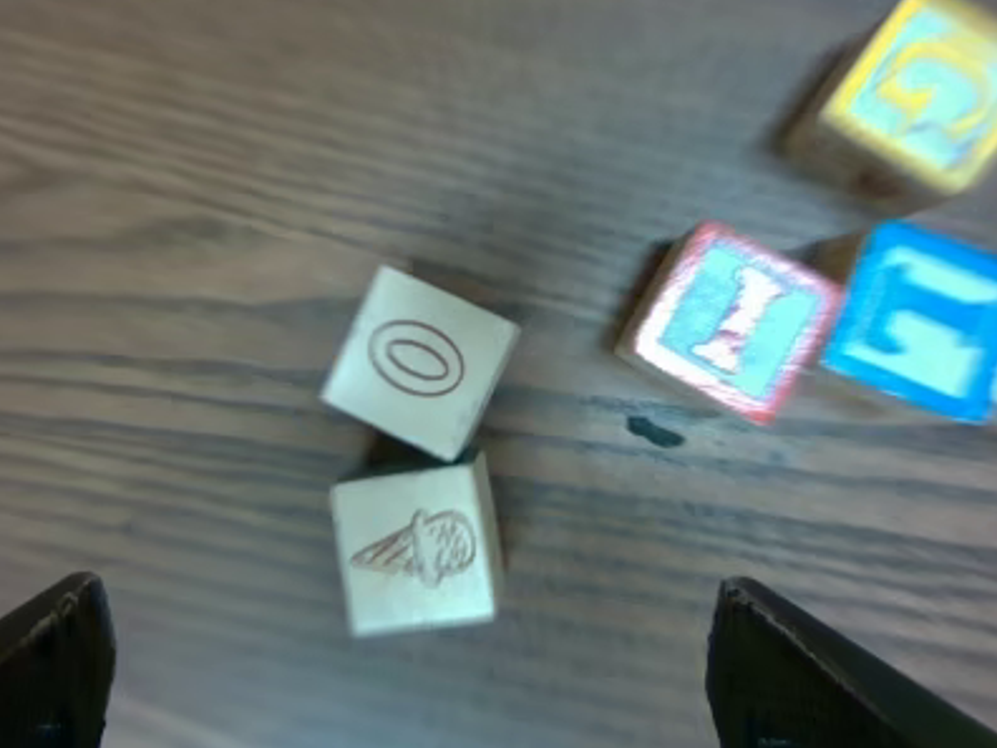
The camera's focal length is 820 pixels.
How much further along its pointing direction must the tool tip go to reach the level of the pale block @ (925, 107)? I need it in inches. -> 3.2 inches
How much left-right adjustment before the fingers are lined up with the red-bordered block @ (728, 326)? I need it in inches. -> right 2.4 inches
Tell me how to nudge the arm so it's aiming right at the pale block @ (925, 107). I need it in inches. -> right 3.7 inches; up 1.8 inches
